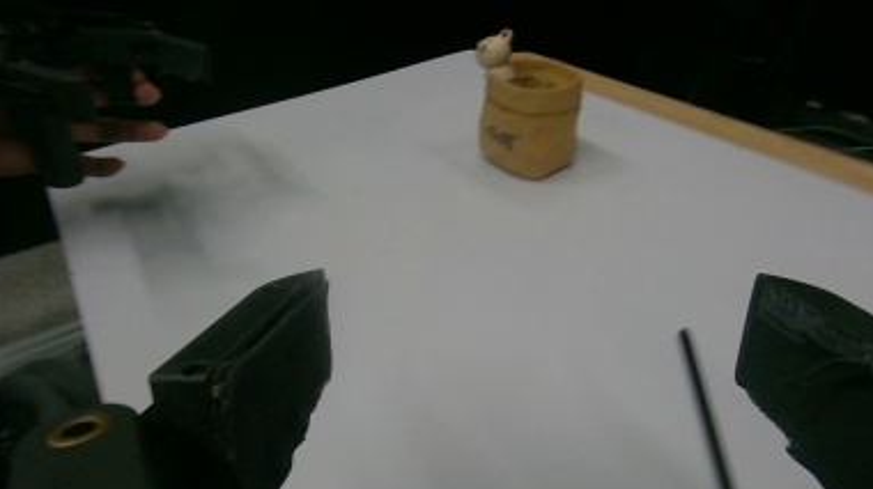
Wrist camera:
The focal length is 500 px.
The brush is how far from the camera, in cm?
Looks like 22.8 centimeters.
What's the minimum gripper opening that fits around the pot, in cm?
Best guess: 7.6 centimeters.
what is distance of the pot to the camera
Measure in cm.
Looks like 37.5 centimeters.
